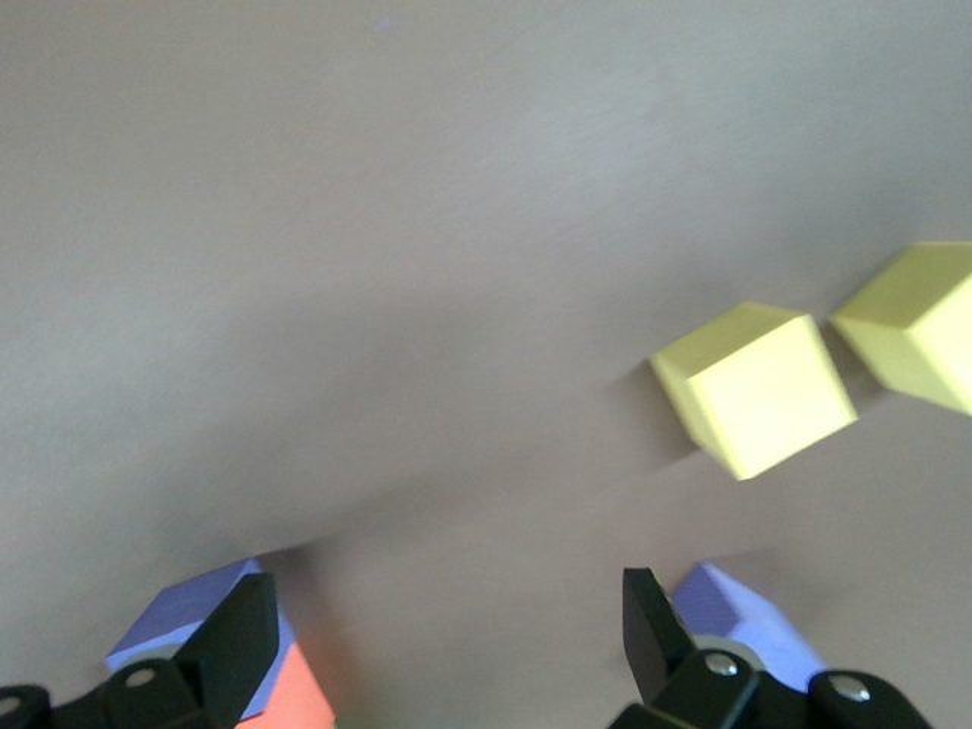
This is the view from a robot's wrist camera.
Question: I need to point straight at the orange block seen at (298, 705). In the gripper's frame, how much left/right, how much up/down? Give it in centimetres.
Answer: left 10.0 centimetres; down 15.9 centimetres

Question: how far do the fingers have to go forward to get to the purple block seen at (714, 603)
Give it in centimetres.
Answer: 15.6 centimetres

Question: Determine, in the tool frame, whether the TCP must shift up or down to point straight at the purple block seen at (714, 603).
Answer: down

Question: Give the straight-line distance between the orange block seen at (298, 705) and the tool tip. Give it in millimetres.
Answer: 249 millimetres

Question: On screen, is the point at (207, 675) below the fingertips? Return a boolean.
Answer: true

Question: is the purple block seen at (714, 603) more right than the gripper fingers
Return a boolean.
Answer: true

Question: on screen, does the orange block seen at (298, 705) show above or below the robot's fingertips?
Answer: below

